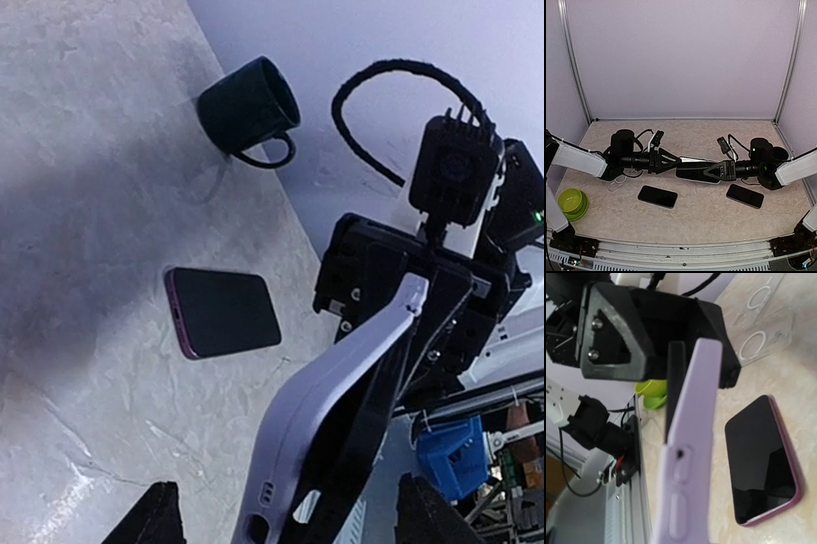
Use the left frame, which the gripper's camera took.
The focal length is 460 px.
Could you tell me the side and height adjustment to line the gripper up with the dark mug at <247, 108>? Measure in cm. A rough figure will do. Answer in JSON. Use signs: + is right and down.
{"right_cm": -4, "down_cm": -4}
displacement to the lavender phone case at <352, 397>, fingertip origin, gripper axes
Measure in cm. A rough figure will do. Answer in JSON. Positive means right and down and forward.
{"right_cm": 2, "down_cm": -1, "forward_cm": 2}
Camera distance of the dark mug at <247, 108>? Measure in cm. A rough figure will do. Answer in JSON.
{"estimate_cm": 46}
